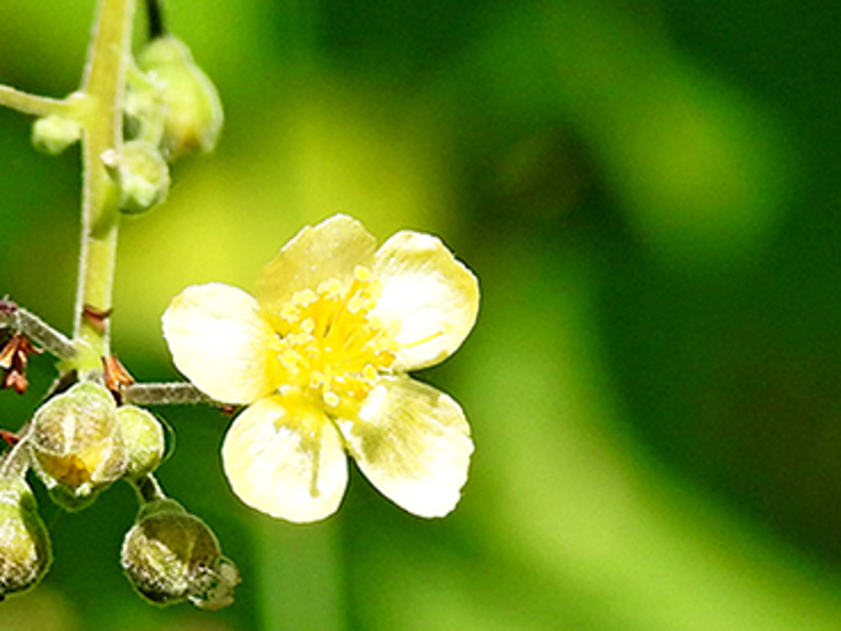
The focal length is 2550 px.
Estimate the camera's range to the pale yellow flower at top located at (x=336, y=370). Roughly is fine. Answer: ~13 centimetres.
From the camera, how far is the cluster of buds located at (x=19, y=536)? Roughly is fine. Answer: ~12 centimetres.
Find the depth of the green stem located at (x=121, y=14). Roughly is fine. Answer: ~13 centimetres.
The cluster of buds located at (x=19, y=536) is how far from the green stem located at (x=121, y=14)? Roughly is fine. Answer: ~3 centimetres.
